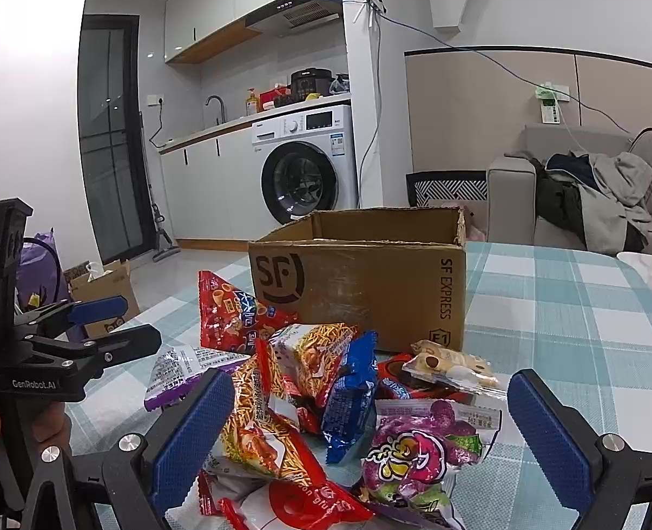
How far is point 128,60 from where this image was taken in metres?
2.19

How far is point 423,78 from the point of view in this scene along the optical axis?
1.86 metres

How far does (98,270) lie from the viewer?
1.44 meters

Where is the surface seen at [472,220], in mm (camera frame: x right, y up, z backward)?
(926, 295, -1958)

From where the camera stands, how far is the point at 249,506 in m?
0.15

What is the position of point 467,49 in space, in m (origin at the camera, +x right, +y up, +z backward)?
(0.840, 1.391, -1.642)

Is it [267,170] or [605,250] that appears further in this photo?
[267,170]

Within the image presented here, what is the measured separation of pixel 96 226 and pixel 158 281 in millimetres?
848

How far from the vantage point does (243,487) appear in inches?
6.53

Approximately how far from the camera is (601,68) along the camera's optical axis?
1.25m

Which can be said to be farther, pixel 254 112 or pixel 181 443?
pixel 254 112

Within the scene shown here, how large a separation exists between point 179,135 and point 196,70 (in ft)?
2.33

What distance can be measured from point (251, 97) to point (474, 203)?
1.95m

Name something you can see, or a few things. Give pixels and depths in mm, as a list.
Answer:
- purple grape bag [421, 451]: 140 mm
- orange noodle bag [258, 424]: 157 mm
- blue bag [349, 393]: 195 mm

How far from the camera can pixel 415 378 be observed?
0.21m

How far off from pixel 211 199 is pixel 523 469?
8.527ft

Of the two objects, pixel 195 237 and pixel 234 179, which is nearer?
pixel 234 179

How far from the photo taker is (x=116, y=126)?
2.30m
